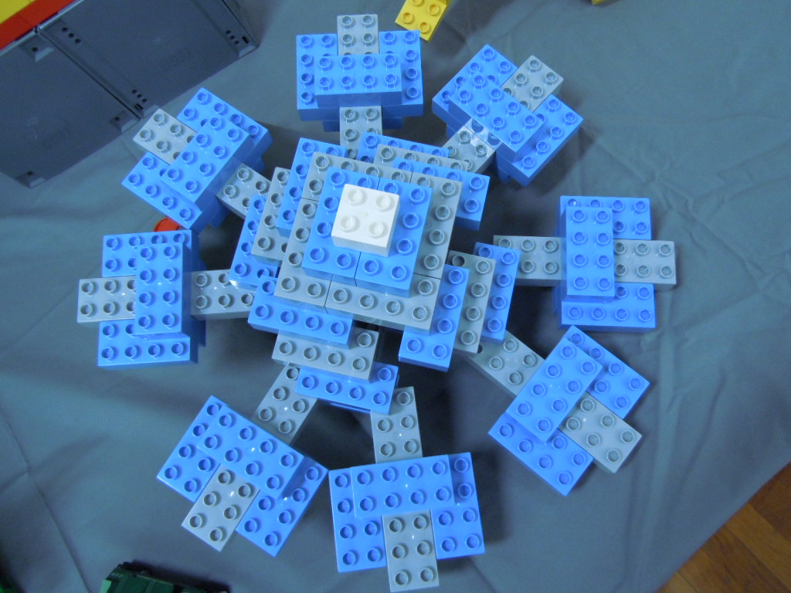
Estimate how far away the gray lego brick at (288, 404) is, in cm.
47.3
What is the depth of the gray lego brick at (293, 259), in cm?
42.4
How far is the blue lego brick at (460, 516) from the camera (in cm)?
46.0
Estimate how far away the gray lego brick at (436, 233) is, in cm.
42.3
